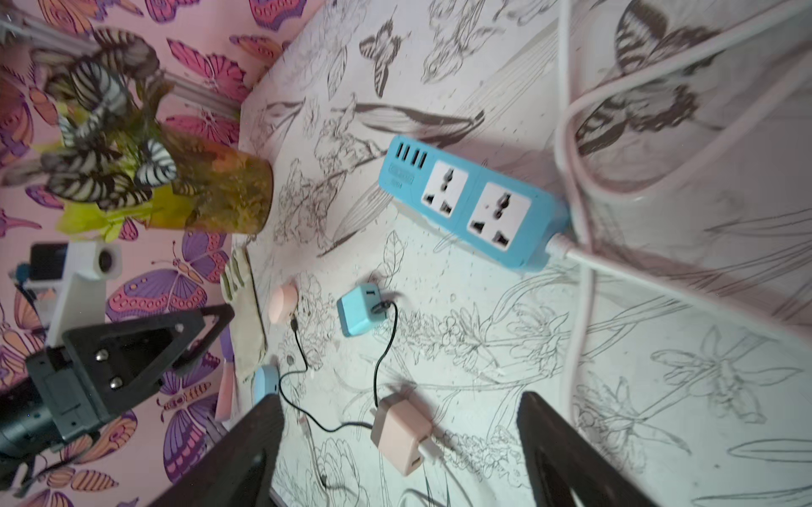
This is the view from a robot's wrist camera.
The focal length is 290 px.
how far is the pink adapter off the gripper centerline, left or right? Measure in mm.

2 to the right

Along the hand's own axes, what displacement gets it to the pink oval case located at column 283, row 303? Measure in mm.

170 to the left, then 161 down, then 272 forward

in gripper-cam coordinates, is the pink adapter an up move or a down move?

down

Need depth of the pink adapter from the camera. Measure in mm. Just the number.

233

